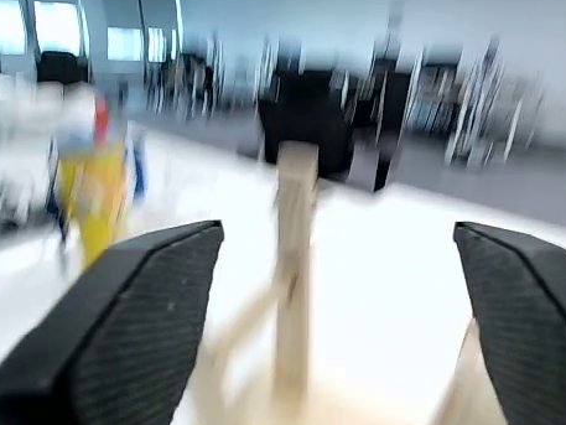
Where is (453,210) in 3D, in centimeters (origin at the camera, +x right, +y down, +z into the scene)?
(38.2, -0.5, 79.5)

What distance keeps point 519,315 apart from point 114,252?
0.243 ft

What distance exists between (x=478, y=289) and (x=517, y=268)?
0.019m

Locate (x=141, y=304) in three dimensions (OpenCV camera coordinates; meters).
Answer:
(-0.023, 0.015, 0.068)

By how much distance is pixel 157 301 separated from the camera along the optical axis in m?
0.072

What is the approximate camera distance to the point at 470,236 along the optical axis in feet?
0.279

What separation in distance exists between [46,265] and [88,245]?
0.091m

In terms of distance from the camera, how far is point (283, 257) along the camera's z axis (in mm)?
293

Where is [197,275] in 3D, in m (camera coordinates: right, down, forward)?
(-0.019, 0.014, 0.090)

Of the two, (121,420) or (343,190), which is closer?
(121,420)

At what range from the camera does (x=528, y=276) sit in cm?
6.0

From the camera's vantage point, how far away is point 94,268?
0.228ft

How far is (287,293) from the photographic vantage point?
308mm

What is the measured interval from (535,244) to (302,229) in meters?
0.218

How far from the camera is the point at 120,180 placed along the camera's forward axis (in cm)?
54.6

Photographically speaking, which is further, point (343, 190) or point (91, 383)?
point (343, 190)

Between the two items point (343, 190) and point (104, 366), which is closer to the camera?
point (104, 366)

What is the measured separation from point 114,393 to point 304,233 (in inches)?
8.87

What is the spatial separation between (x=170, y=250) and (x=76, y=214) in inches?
20.72

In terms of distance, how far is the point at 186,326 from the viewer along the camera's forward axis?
0.084m

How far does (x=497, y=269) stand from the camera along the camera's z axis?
0.071 metres
